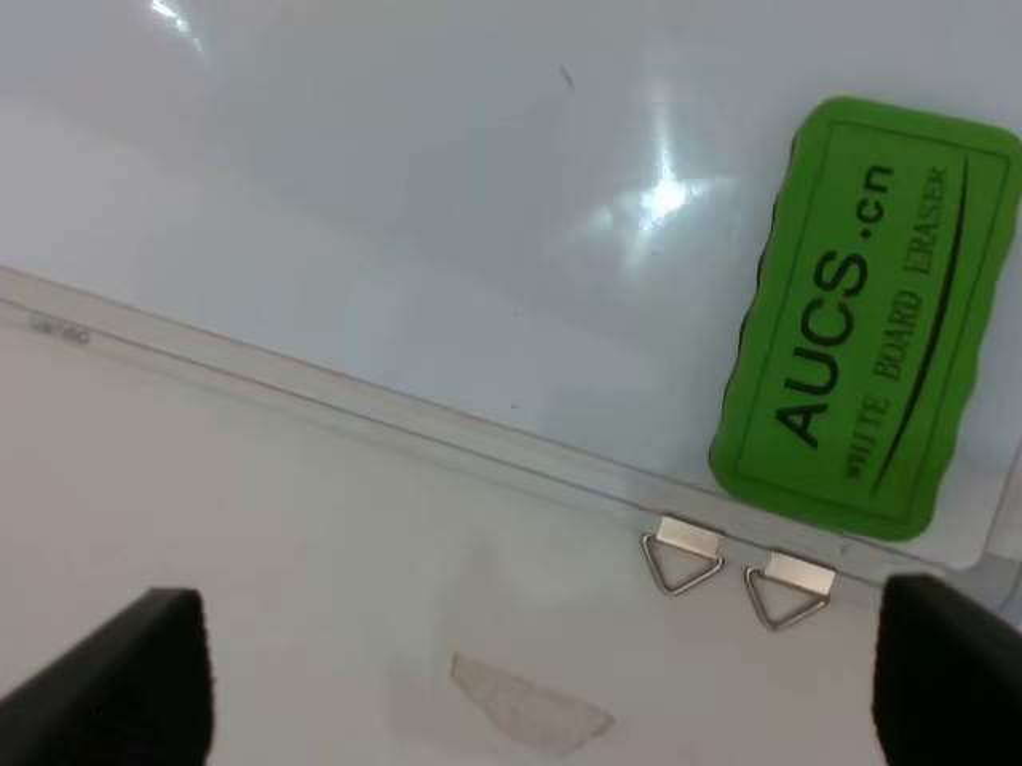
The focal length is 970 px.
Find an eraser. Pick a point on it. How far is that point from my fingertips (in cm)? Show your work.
Where the fingertips would meet: at (534, 627), depth: about 12.0 cm
Eraser: at (885, 254), depth: about 26.3 cm
Ahead = object depth - fingertip depth = 26.3 - 12.0 = 14.3 cm
Right of the fingertips: about 9.7 cm
Down from the fingertips: about -6.5 cm
Straight-line distance = sqrt(ahead^2 + right^2 + down^2) = sqrt(14.3^2 + 9.7^2 + (-6.5)^2) = 18.5 cm
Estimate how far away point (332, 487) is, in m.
0.311
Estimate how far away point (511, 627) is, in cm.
30.9
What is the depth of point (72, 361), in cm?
31.7
